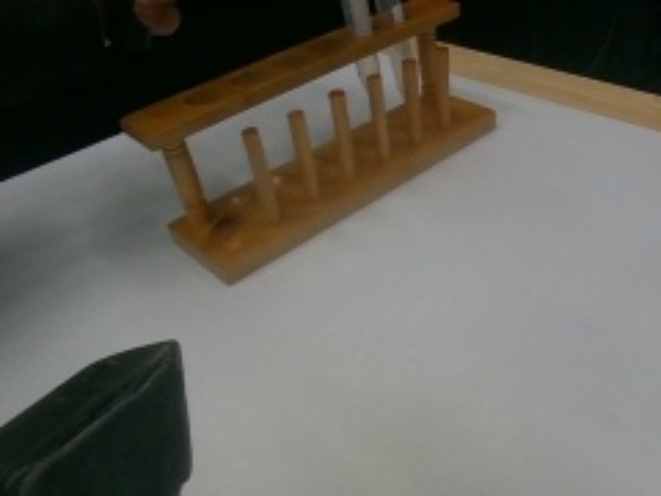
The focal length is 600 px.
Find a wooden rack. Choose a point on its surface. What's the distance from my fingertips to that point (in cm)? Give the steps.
Where the fingertips would meet: at (465, 364), depth: about 11.2 cm
Wooden rack: at (238, 230), depth: about 36.2 cm
Forward = object depth - fingertip depth = 36.2 - 11.2 = 25.0 cm
Right of the fingertips: about -11.7 cm
Down from the fingertips: about -6.7 cm
Straight-line distance = sqrt(forward^2 + right^2 + down^2) = sqrt(25.0^2 + (-11.7)^2 + (-6.7)^2) = 28.4 cm
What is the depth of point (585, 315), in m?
0.306
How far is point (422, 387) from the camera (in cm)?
28.2
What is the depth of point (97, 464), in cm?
6.5
